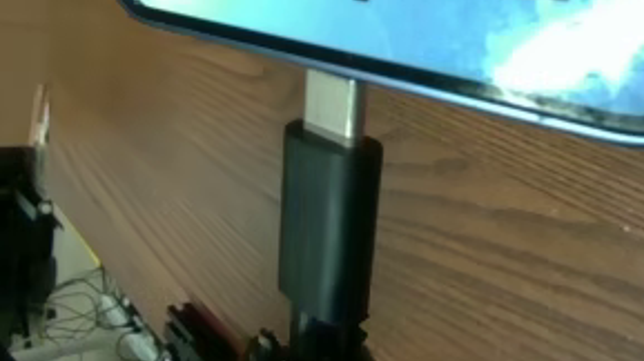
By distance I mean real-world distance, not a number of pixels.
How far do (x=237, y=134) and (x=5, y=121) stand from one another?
467 millimetres

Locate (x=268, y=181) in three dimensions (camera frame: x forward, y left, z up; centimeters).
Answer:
(47.8, 3.5, 0.0)

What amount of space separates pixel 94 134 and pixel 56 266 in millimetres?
2815

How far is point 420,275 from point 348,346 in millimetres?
286

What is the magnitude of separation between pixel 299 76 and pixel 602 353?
239 mm

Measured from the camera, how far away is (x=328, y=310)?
8.8 centimetres

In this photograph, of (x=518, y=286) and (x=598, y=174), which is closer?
(x=598, y=174)

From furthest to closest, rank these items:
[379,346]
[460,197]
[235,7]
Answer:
[379,346], [460,197], [235,7]

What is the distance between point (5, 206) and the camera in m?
3.428

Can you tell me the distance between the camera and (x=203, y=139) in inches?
21.57

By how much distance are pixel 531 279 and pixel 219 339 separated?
11.17 inches

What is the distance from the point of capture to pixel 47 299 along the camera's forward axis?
3.309m

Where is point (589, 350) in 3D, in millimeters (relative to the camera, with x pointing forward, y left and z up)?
(295, -107, -68)

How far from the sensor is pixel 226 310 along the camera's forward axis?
1.750 ft

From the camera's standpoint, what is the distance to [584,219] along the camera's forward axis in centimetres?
29.2

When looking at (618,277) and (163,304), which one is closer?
(618,277)

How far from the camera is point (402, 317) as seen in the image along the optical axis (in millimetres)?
382

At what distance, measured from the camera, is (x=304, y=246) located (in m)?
0.089

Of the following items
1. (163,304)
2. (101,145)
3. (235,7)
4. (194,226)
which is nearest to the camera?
(235,7)

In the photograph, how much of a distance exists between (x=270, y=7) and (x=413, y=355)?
325 millimetres

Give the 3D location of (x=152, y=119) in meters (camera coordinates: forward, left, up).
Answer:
(0.621, 0.146, 0.053)

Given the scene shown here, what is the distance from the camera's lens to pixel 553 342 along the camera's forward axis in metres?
0.308

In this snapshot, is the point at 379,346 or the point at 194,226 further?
the point at 194,226
